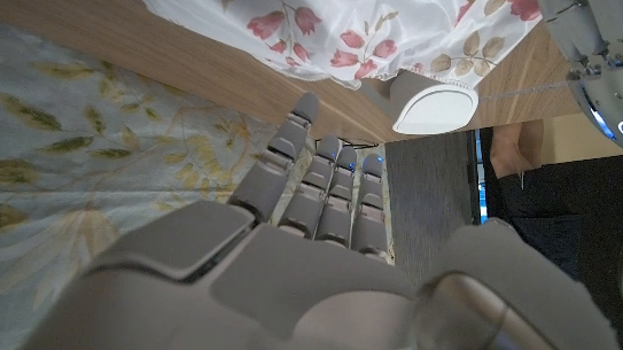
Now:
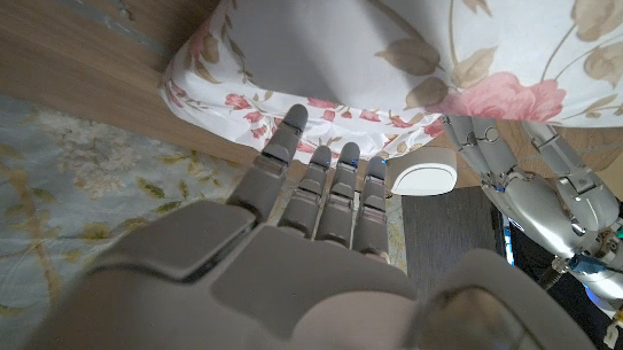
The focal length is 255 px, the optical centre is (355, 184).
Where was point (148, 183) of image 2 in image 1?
[26, 104]
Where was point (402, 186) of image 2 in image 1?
[408, 119]
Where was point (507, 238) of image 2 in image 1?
[482, 193]
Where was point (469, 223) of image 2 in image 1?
[445, 176]
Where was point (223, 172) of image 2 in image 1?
[159, 100]
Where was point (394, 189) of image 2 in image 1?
[397, 126]
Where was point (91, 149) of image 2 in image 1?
out of view
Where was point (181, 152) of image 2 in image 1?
[84, 61]
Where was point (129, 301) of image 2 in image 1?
on the gripper
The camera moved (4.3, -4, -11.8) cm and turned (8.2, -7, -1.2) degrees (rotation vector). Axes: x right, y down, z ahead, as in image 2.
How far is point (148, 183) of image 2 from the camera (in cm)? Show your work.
Same point in image 1: (26, 104)
Lens distortion: small, but non-square pixels can throw off triangulation
Depth by eye ≈ 44.3 cm
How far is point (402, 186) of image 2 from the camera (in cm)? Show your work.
Same point in image 1: (408, 119)
Lens distortion: small
Without the rotation = (408, 119) rotated by (-8.2, 7, 1.2) degrees = (441, 157)
Disparity in x = 441 - 402 = 39 px
Pixels from centre = 441 - 355 = 86 px
Depth = (focal length * move right - pixels from centre * move ahead) / disparity = (255 * 4.3 - 86 * (-11.8)) / 39 = (1096.5 - (-1014.8)) / 39 = 2111.3 / 39 = 54.1 cm
